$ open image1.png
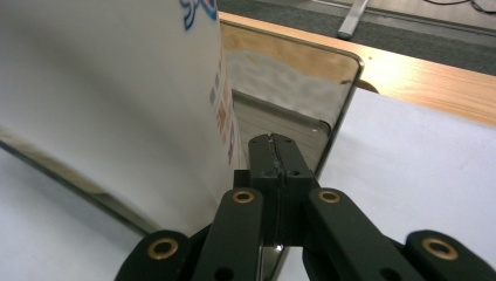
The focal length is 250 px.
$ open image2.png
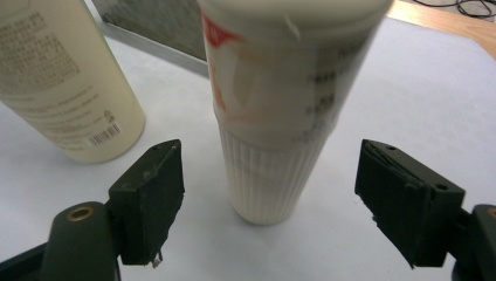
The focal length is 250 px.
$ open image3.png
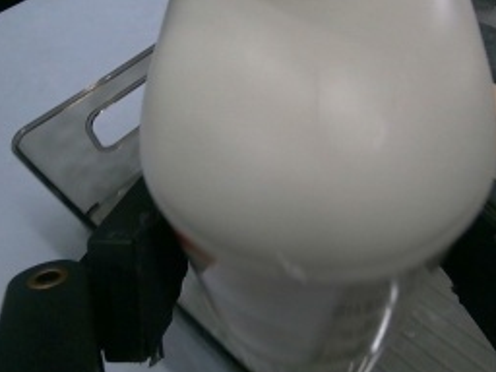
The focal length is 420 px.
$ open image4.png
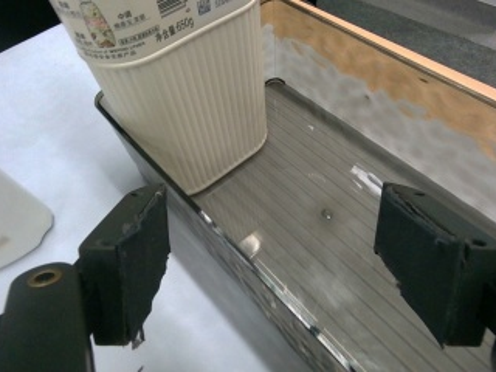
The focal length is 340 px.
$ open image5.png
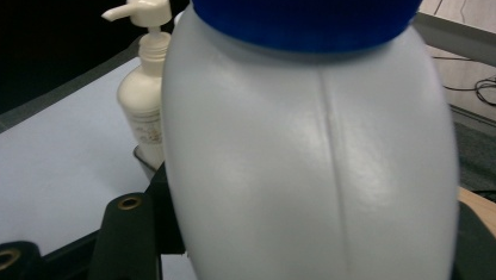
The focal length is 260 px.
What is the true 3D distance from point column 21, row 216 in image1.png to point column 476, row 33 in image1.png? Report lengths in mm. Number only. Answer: 1737
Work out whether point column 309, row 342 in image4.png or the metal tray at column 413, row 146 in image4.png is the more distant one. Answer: metal tray at column 413, row 146 in image4.png
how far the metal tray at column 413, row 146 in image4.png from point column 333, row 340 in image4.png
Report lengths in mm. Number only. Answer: 139
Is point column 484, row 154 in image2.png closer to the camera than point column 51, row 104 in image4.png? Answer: Yes
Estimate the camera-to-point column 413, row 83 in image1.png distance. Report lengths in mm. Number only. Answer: 270
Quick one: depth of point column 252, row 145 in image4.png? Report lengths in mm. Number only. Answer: 248
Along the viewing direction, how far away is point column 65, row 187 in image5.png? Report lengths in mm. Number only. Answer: 366
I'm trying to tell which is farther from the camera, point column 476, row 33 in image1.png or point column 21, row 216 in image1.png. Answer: point column 476, row 33 in image1.png
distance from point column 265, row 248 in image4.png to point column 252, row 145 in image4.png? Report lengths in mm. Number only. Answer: 77
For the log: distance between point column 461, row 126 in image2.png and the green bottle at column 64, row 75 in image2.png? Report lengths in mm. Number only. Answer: 333
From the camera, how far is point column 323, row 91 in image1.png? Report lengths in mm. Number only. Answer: 201
